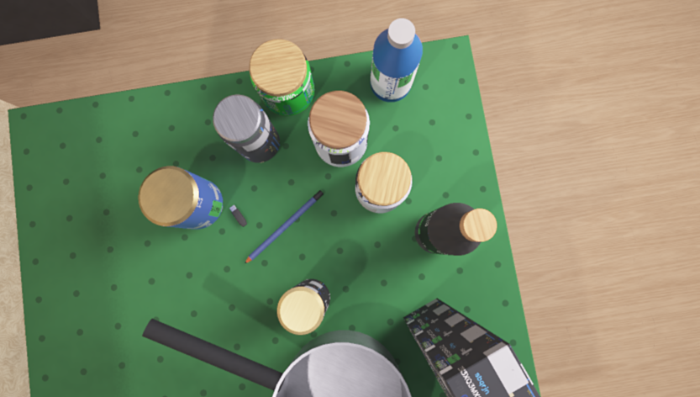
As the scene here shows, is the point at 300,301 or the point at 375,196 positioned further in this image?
the point at 375,196

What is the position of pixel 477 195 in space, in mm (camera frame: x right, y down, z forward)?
(185, -4, 648)

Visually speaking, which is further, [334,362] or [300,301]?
[334,362]

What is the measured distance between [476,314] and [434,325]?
0.510 feet

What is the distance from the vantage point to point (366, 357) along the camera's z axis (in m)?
0.622

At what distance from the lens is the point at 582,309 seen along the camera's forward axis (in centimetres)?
140.5

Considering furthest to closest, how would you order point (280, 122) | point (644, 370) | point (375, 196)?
point (644, 370) → point (280, 122) → point (375, 196)

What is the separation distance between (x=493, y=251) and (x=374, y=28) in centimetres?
109.5

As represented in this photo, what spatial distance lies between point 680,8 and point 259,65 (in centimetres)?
160.7

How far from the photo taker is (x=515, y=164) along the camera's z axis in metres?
1.456

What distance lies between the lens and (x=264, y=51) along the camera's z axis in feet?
1.888

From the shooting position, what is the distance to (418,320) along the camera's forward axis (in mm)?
563

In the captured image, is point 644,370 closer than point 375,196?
No

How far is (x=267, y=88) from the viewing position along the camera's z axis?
57.0 cm

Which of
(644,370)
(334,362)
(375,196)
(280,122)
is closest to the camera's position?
(375,196)

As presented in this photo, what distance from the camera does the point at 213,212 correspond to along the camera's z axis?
0.612 m

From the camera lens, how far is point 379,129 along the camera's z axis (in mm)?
660

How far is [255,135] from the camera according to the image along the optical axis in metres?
0.537

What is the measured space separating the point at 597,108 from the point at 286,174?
4.094 feet

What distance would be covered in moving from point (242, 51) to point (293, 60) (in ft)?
3.377

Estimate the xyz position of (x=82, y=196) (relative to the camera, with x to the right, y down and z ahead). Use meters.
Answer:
(-0.392, -0.003, 0.655)

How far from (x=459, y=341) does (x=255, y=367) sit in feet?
0.844

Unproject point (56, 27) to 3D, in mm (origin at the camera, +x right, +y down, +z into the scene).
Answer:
(-964, -562, 1465)
